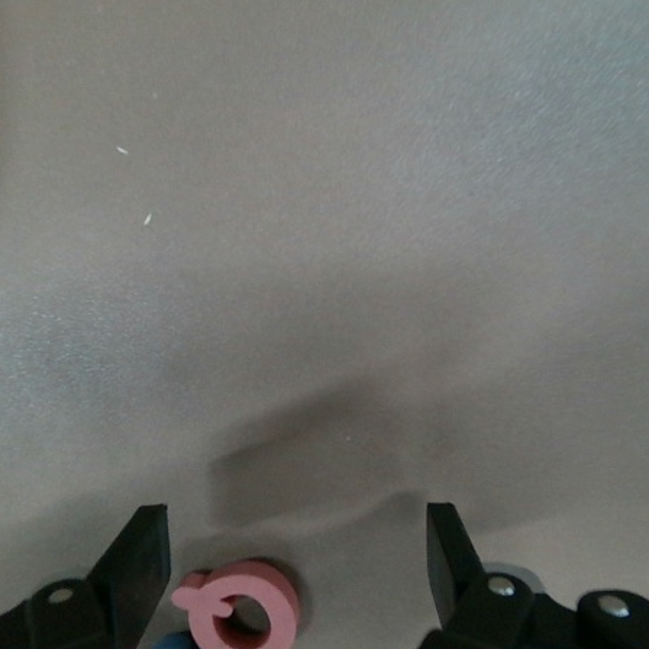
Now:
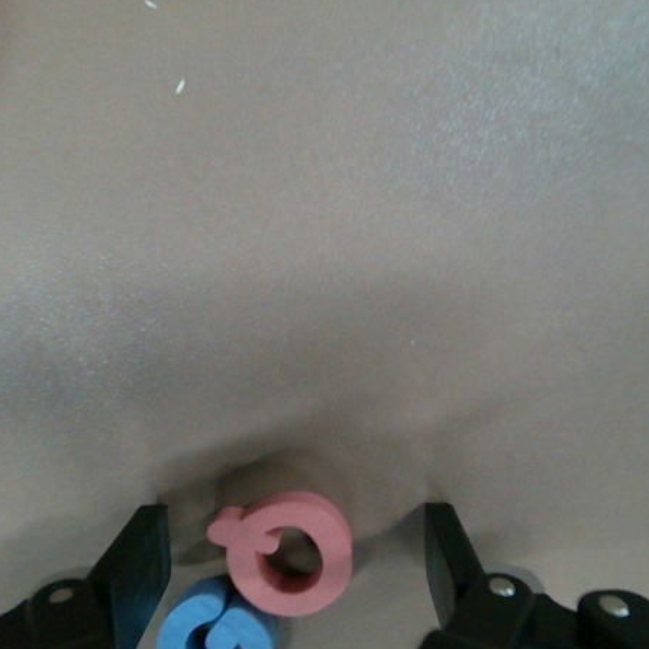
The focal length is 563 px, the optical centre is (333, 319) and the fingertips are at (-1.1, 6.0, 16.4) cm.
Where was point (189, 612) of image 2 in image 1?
out of view
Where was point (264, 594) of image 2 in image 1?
out of view
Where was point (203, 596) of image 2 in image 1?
out of view
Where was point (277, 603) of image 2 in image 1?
out of view
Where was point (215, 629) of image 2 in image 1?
out of view
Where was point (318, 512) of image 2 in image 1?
[267, 583]
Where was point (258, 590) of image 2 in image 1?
[216, 647]
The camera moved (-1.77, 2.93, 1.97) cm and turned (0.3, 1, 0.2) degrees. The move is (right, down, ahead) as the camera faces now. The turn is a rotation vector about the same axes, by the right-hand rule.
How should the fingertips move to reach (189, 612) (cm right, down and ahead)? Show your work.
Match in image 1: out of view, so can't triangulate
Estimated depth ≈ 14.7 cm
Right of the camera = (x - centre x) * depth / focal length = (189 - 333) * 14.7 / 563 = -3.8 cm
Down from the camera = (y - centre y) * depth / focal length = (612 - 319) * 14.7 / 563 = 7.7 cm
Offset = (right, down, depth) - fingertips = (-3.8, 7.7, 14.7) - (-1.1, 6.0, 16.4) = (-2.7, 1.7, -1.7) cm
Is that point where the fingertips would close? maybe
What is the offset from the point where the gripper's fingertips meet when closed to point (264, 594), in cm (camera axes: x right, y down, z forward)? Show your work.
Match in image 1: out of view, so can't triangulate
Estimated depth ≈ 14.4 cm
Right of the camera = (x - centre x) * depth / focal length = (264 - 333) * 14.4 / 563 = -1.8 cm
Down from the camera = (y - centre y) * depth / focal length = (594 - 319) * 14.4 / 563 = 7.0 cm
Offset = (right, down, depth) - fingertips = (-1.8, 7.0, 14.4) - (-1.1, 6.0, 16.4) = (-0.7, 1.0, -2.0) cm
Is that point where the fingertips would close? yes
